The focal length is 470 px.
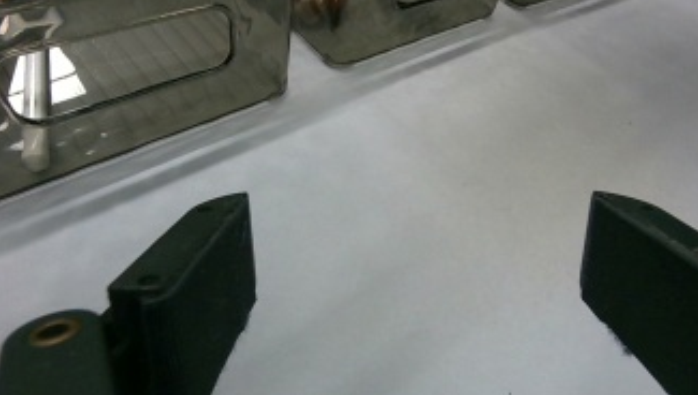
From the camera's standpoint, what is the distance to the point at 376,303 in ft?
0.61

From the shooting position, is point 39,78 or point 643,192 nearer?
point 39,78

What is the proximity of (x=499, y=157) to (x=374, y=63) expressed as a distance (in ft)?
0.31

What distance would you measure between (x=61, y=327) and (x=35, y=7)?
12.1cm

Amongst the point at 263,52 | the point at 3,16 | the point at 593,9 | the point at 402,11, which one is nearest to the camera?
the point at 3,16

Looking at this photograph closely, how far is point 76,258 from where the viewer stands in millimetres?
179

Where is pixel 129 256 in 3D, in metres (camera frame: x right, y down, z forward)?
(-0.083, 0.022, 0.183)

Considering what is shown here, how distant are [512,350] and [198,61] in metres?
0.21

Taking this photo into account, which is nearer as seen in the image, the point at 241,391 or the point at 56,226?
the point at 241,391

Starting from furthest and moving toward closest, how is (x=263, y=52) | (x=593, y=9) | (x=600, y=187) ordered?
(x=593, y=9), (x=600, y=187), (x=263, y=52)

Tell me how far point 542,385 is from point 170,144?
0.19 meters

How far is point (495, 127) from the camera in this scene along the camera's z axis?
26.1cm

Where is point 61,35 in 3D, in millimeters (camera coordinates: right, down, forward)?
(-93, -53, 156)

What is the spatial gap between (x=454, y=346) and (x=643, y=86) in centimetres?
25.3

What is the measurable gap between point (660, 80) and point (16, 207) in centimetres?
39.0

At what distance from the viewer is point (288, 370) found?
0.17m

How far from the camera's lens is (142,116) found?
200mm

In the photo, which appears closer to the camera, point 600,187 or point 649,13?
point 600,187

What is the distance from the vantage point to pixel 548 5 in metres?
0.36

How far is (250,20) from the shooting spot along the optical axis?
198mm

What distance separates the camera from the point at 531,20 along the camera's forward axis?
0.34 m

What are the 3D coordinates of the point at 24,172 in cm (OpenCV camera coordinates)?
(-12.3, -0.9, 18.5)

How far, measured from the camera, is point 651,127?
0.28 m
